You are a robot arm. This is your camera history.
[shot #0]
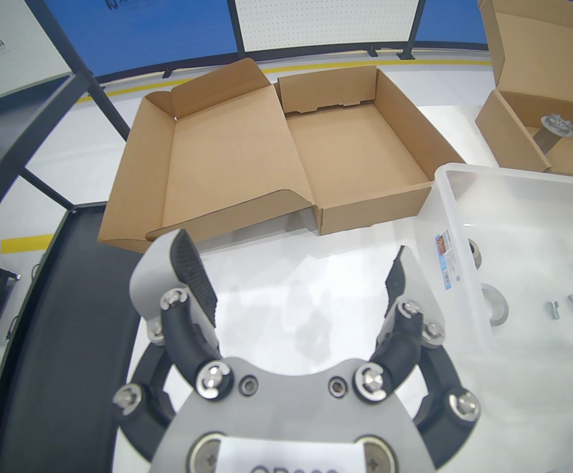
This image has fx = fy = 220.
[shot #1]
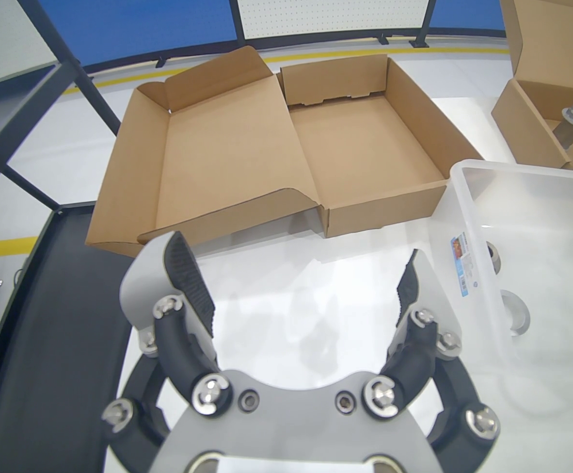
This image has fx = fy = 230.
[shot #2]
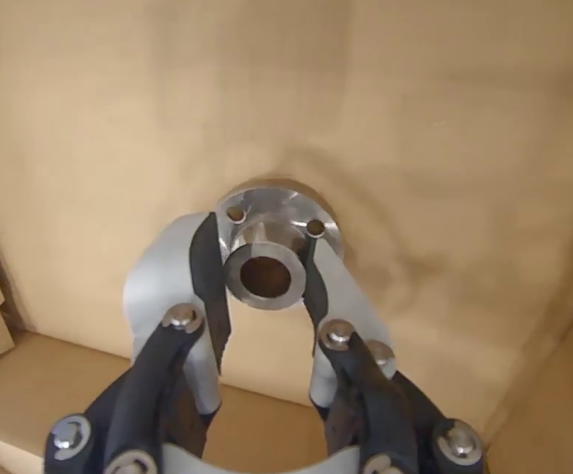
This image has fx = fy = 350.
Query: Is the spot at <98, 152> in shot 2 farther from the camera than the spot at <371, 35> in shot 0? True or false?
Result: false
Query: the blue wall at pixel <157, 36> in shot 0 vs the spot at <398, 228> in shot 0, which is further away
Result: the blue wall at pixel <157, 36> in shot 0
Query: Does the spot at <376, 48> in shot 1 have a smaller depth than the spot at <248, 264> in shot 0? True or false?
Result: false
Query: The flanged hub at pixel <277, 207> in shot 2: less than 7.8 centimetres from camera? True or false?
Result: false
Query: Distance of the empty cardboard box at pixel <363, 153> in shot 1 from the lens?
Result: 36.6 centimetres
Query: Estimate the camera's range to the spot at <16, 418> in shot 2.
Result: 16.2 centimetres
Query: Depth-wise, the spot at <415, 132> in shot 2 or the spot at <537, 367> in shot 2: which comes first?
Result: the spot at <415, 132> in shot 2
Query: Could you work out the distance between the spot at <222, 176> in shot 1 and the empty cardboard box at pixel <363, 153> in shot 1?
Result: 22.1 centimetres
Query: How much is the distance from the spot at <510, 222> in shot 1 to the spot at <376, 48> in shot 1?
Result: 176.5 centimetres
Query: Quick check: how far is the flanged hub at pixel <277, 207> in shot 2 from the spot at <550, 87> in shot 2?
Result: 8.5 centimetres
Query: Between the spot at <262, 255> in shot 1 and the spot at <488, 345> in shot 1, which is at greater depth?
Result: the spot at <262, 255> in shot 1
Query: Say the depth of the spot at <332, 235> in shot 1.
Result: 28.9 centimetres
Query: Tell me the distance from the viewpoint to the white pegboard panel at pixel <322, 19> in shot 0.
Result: 130.8 centimetres
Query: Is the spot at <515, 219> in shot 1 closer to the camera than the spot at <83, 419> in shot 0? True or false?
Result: false
